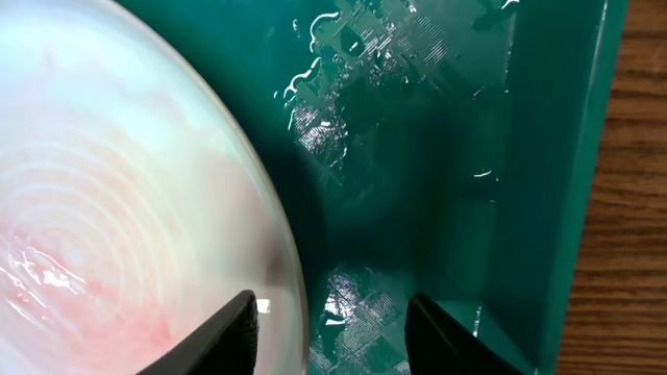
Camera distance of the point at (189, 254)? Answer in a sentence.
=> The distance from the camera to the point at (189, 254) is 10.6 centimetres.
Guess how far the point at (108, 111) is from the lens. Answer in a sentence.
=> The camera is separated from the point at (108, 111) by 9.9 centimetres.
Distance of the point at (376, 247) relative to the point at (108, 111)? Answer in a sentence.
=> The direct distance between the point at (108, 111) and the point at (376, 247) works out to 8.9 centimetres.
please estimate depth for the point at (93, 90)
Answer in a sentence.
=> The point at (93, 90) appears at a camera distance of 9.8 centimetres.
How far into the scene is the point at (376, 247), counting from the camera? Answer in a sentence.
=> The camera sees the point at (376, 247) at a depth of 10.3 centimetres.
